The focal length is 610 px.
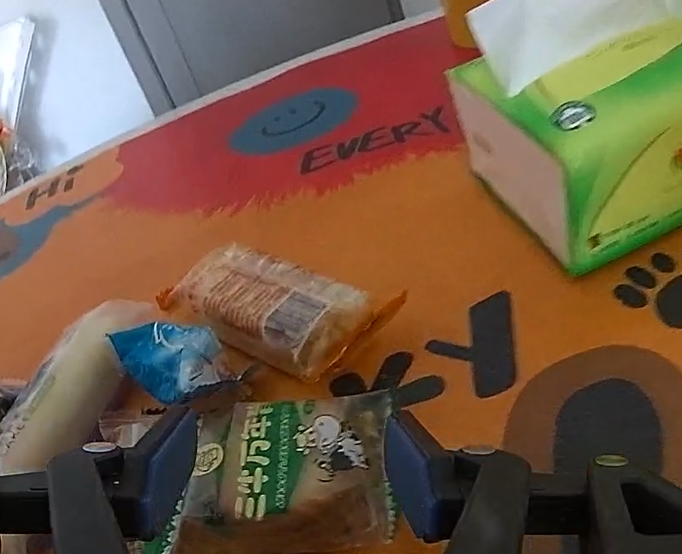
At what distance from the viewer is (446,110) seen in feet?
1.193

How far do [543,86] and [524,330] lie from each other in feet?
0.297

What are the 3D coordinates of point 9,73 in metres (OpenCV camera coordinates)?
(-0.946, -0.593, 1.530)

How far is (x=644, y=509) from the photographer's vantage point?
80 mm

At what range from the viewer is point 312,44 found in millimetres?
1854

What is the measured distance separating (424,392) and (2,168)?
1635mm

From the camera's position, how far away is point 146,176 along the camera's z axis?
425mm

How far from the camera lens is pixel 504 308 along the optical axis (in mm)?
229

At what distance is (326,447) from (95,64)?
1821 millimetres

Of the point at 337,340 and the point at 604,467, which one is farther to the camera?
the point at 337,340

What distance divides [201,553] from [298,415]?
53 millimetres

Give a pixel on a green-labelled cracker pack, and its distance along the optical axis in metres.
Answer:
[293, 485], 0.169 metres

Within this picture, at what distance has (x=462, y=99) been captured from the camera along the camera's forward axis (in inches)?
10.14

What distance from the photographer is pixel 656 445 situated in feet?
0.542

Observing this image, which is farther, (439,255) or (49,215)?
(49,215)

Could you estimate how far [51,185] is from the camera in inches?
19.05

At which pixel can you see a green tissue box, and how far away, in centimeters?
[632, 151], 19.5 centimeters

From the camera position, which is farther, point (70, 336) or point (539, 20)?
point (70, 336)

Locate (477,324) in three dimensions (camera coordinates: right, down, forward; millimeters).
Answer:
(51, 18, 227)
